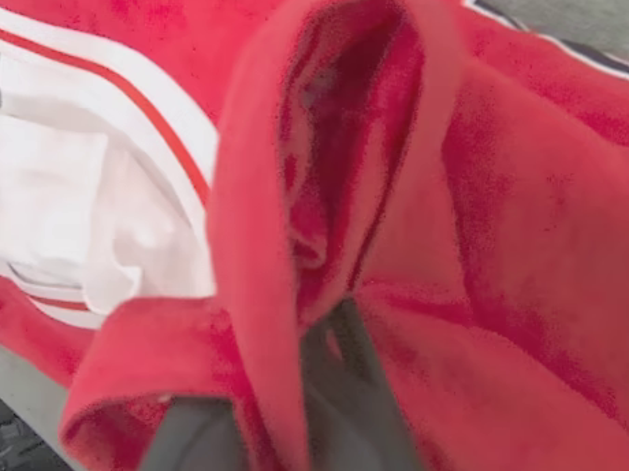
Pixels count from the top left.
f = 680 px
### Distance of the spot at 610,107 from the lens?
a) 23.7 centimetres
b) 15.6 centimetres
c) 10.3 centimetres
b) 15.6 centimetres

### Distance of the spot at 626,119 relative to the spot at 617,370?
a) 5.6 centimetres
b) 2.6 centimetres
a) 5.6 centimetres

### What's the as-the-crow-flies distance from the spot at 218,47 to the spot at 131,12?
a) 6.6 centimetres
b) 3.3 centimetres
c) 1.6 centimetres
b) 3.3 centimetres

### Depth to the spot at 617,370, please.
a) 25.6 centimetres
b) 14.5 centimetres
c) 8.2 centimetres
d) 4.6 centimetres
b) 14.5 centimetres

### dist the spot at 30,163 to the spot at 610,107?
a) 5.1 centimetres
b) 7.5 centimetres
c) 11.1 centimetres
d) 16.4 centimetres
d) 16.4 centimetres

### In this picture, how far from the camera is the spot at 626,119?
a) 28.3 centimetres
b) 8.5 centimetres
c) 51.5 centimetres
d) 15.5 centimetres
d) 15.5 centimetres

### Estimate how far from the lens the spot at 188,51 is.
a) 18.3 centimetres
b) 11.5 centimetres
a) 18.3 centimetres

